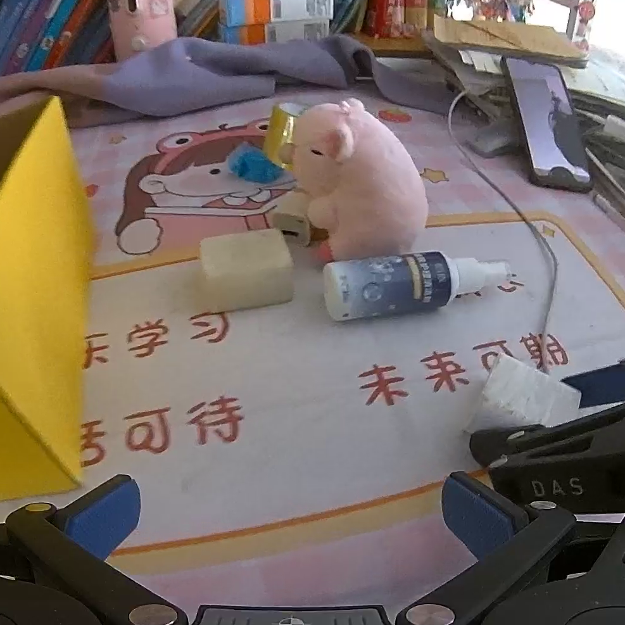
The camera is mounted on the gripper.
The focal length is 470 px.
**Tell me which of the blue spray bottle and the purple cloth is more distant from the lens.**
purple cloth

**The cream block less wide than 4 inches?**
yep

**Which is more close to camera, the pink plush pig or the phone?**
pink plush pig

**What's the camera depth reading for the cream block in inches?**
10.4

